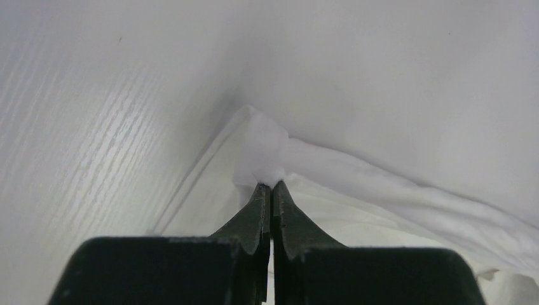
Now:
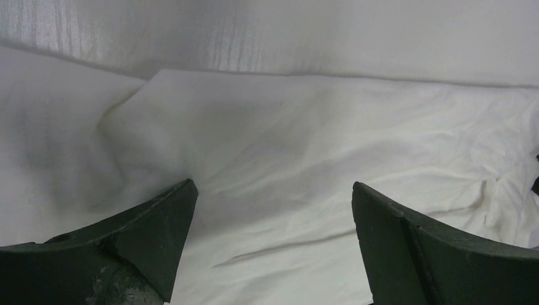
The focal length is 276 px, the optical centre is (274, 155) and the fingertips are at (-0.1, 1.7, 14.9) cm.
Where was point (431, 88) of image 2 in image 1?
[436, 192]
